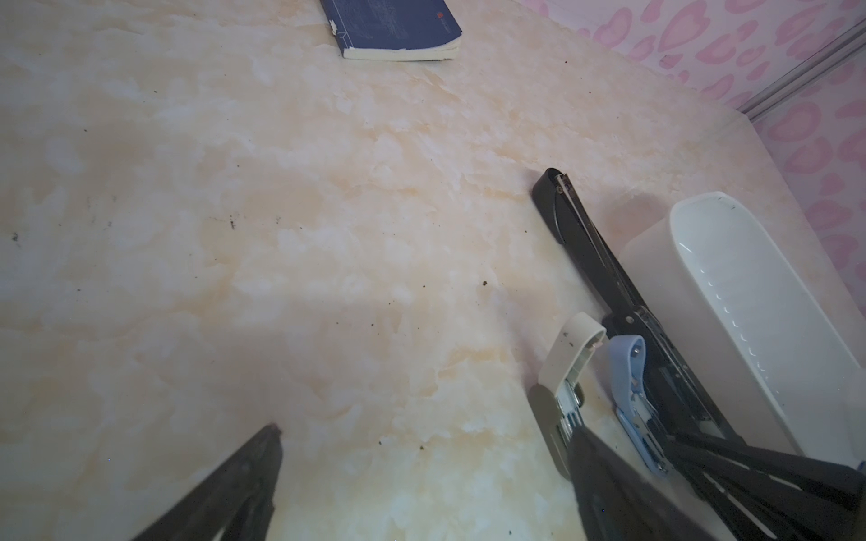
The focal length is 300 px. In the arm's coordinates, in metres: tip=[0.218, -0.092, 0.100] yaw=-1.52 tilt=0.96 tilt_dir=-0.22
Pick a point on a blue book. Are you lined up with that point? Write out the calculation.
Blue book: pixel (380, 29)
Going straight down, the gripper lands at: (360, 436)
Offset right in the picture ≈ -0.010 m (as if seen from straight overhead; perspective puts the point's pixel right of the landing spot)
Offset up in the picture ≈ 0.336 m
Picture right, in the arm's axes = (cos(yaw), sin(yaw)) = (cos(-1.52), sin(-1.52)) = (0.051, -0.999)
Picture up, in the arm's axes = (-sin(yaw), cos(yaw)) = (0.999, 0.051)
Move = offset right · picture right + offset up · picture up = -0.010 · (0.051, -0.999) + 0.336 · (0.999, 0.051) = (0.335, 0.027) m
New position = tip + move = (0.218, -0.092) + (0.335, 0.027) = (0.553, -0.065) m
Length of the move = √(0.335² + 0.027²) = 0.336 m
Lined up (within 0.02 m)? 0.336 ≥ 0.02, so no
